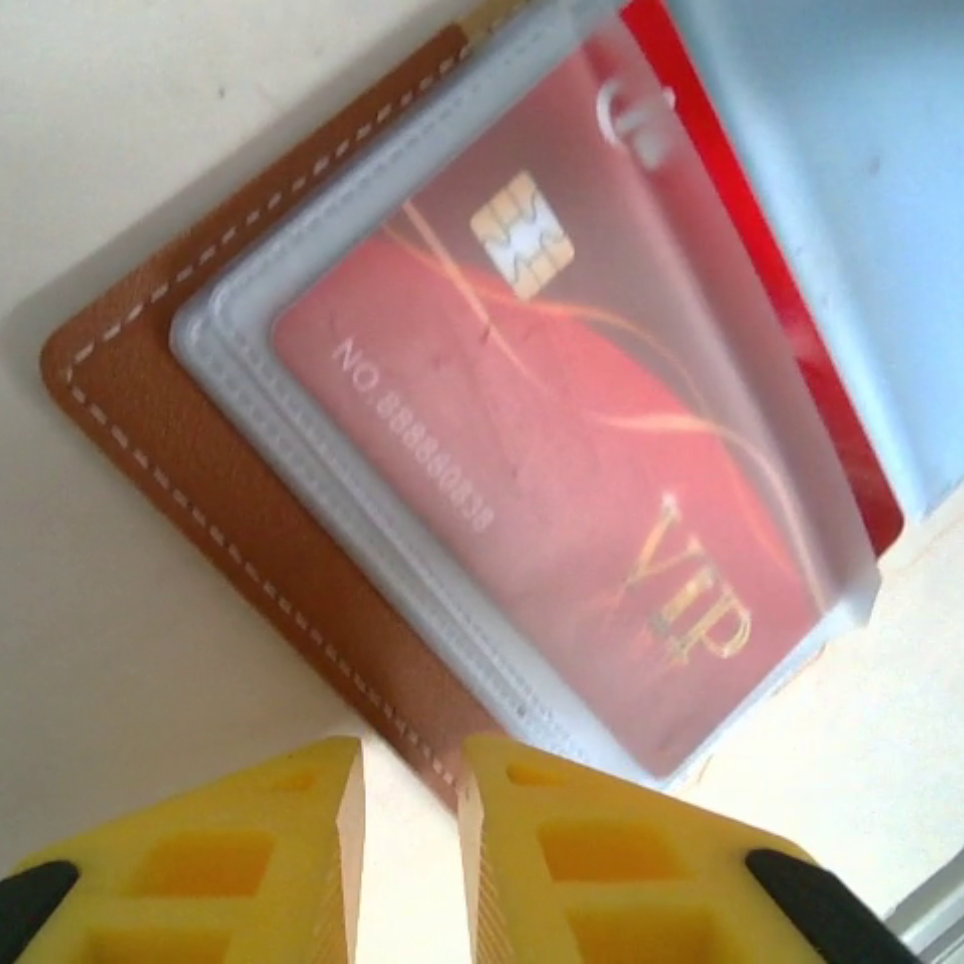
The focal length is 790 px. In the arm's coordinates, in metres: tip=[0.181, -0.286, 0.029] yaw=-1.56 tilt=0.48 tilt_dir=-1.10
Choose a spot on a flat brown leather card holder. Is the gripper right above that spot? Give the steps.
Flat brown leather card holder: at (167, 430)
Going straight down, the gripper lands at: (381, 736)
Offset right in the image ≈ -0.024 m
Offset up in the image ≈ 0.042 m
Image right, in the arm's axes = (cos(yaw), sin(yaw)) = (cos(-1.56), sin(-1.56)) = (0.011, -1.000)
Image up, in the arm's axes = (-sin(yaw), cos(yaw)) = (1.000, 0.011)
Move = offset right × image right + offset up × image up = -0.024 × (0.011, -1.000) + 0.042 × (1.000, 0.011) = (0.042, 0.024) m
New position = tip + move = (0.181, -0.286) + (0.042, 0.024) = (0.223, -0.262) m
Length of the move = √(0.042² + 0.024²) = 0.048 m
Lined up (within 0.02 m)? 0.048 ≥ 0.02, so no
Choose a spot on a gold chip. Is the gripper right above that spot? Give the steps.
Gold chip: at (523, 235)
Going straight down, the gripper lands at: (381, 736)
Offset right in the image ≈ 0.016 m
Offset up in the image ≈ 0.062 m
Image right, in the arm's axes = (cos(yaw), sin(yaw)) = (cos(-1.56), sin(-1.56)) = (0.011, -1.000)
Image up, in the arm's axes = (-sin(yaw), cos(yaw)) = (1.000, 0.011)
Move = offset right × image right + offset up × image up = 0.016 × (0.011, -1.000) + 0.062 × (1.000, 0.011) = (0.062, -0.015) m
New position = tip + move = (0.181, -0.286) + (0.062, -0.015) = (0.243, -0.301) m
Length of the move = √(0.062² + (-0.015)²) = 0.064 m
Lined up (within 0.02 m)? 0.064 ≥ 0.02, so no
